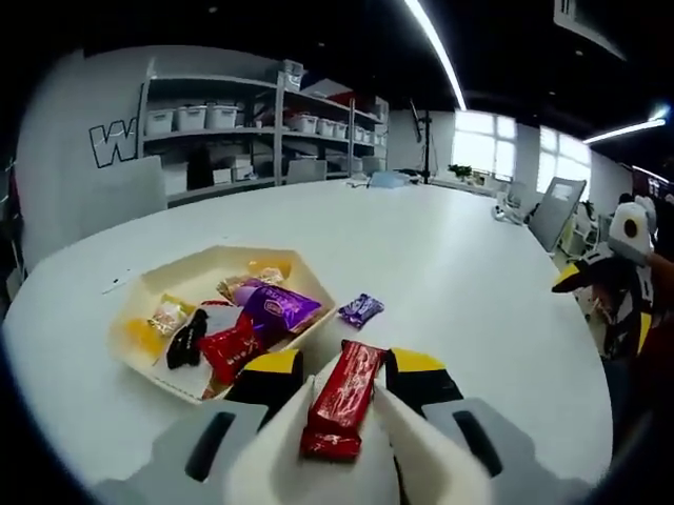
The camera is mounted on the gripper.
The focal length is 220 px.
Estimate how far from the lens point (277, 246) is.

34.5 centimetres

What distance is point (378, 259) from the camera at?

31.4 centimetres

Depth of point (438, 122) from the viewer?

438.5 centimetres

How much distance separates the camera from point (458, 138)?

429.1 centimetres

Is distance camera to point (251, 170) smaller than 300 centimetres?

yes

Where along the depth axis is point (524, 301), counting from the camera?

20.6 centimetres

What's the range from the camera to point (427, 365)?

8.1 centimetres

